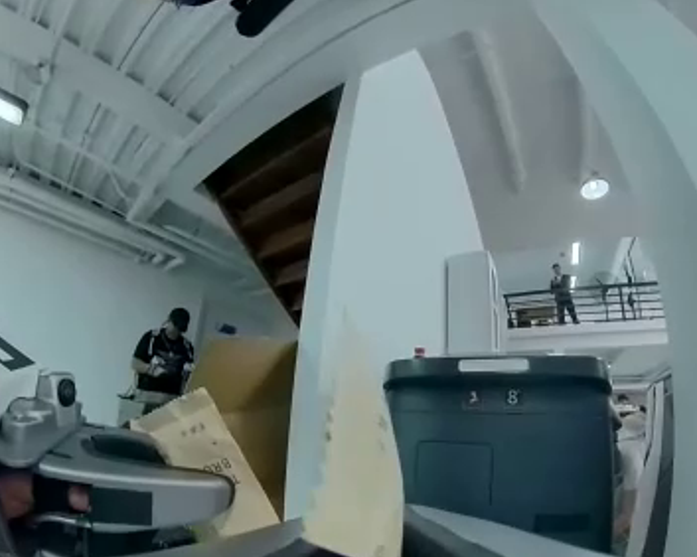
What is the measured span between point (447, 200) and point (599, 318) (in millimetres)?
4628

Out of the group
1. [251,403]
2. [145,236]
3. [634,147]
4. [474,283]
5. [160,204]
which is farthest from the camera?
[145,236]

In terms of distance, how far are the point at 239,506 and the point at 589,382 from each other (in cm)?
61.1

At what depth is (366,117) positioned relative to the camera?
1.270 m

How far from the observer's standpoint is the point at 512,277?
18.271 feet

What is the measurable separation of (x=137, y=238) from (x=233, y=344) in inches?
108.64

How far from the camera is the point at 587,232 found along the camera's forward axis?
459.6 cm

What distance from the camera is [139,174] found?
93.67 inches

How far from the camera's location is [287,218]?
230.8cm

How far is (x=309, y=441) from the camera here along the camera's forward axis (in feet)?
2.257

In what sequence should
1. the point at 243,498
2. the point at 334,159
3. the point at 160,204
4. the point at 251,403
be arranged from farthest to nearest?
1. the point at 160,204
2. the point at 334,159
3. the point at 251,403
4. the point at 243,498

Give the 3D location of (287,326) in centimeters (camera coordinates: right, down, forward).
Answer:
(-88.6, 67.1, 424.7)

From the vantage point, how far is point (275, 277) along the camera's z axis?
8.597 ft

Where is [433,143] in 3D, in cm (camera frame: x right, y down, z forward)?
(58.4, -100.0, 211.3)

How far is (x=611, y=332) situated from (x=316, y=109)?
5756 millimetres

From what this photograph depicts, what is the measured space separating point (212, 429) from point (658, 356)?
22.616ft

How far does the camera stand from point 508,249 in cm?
537.3

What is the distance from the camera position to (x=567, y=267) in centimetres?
504.0

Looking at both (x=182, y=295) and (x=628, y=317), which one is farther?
(x=628, y=317)

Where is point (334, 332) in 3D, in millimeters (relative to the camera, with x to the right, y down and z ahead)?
(-41, 152, 841)

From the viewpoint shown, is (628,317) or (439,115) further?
(628,317)

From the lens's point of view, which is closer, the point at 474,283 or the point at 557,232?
the point at 474,283

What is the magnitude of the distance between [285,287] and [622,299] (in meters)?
5.807
